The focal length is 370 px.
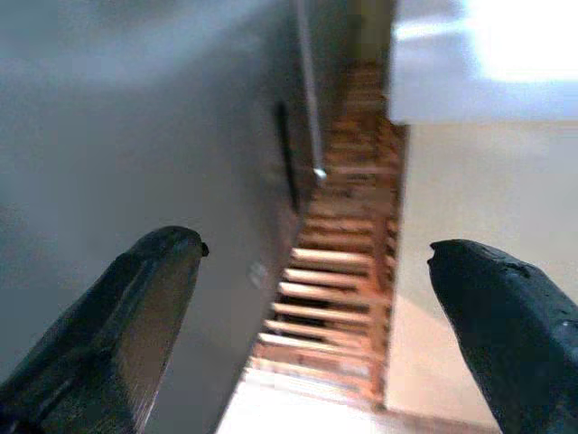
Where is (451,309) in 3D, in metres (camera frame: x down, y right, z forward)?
(0.024, 0.041, 0.092)

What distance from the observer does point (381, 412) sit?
0.776 metres

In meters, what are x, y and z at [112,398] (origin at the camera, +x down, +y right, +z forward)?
(0.031, -0.029, 0.060)

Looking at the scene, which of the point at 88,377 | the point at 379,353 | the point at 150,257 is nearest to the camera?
the point at 88,377

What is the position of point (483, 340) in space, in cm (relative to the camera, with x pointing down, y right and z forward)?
(2.7, 4.2, 7.8)

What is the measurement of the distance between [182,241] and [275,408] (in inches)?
33.07

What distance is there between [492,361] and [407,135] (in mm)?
267

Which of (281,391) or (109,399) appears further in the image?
(281,391)

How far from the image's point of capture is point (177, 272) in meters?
0.085

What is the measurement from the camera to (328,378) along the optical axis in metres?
0.835

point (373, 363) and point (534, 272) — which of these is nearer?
point (534, 272)

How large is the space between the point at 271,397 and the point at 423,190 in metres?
0.673

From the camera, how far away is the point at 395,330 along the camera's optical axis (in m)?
0.551

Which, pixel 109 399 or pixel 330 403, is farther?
pixel 330 403

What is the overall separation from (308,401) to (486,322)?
2.732 ft

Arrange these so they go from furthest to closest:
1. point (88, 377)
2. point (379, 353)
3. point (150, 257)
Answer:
point (379, 353)
point (150, 257)
point (88, 377)

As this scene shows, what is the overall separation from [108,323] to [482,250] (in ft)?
0.257

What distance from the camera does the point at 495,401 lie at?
0.243 ft

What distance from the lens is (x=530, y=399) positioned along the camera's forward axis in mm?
65

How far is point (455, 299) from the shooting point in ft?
0.295

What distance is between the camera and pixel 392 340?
0.576 meters

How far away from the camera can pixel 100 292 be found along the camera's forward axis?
0.067m

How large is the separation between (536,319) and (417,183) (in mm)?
297
